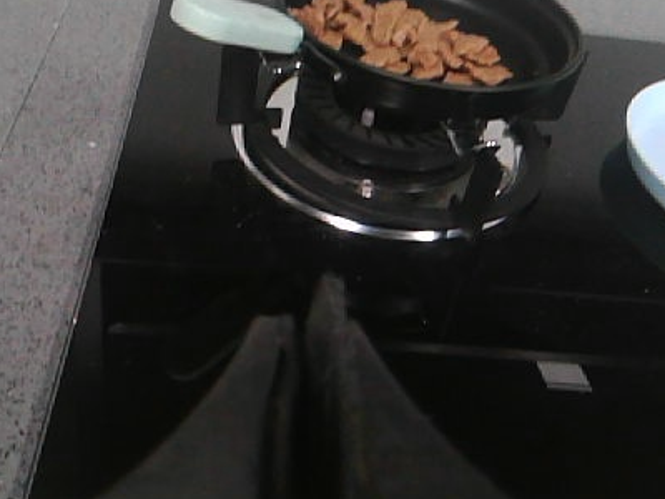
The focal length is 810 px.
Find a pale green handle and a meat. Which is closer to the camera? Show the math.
Pale green handle: at (230, 20), depth ~ 32.8 cm
Meat: at (399, 40), depth ~ 42.8 cm
Depths: 32.8 < 42.8
Answer: pale green handle
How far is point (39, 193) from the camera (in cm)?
41.1
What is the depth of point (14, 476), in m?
0.295
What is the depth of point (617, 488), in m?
0.320
